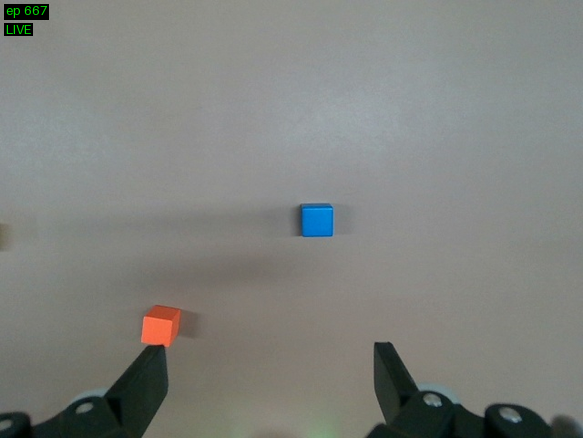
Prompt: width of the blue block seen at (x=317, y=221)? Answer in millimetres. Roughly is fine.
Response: 53 millimetres

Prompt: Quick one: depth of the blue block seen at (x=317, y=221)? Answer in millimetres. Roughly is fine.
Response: 567 millimetres

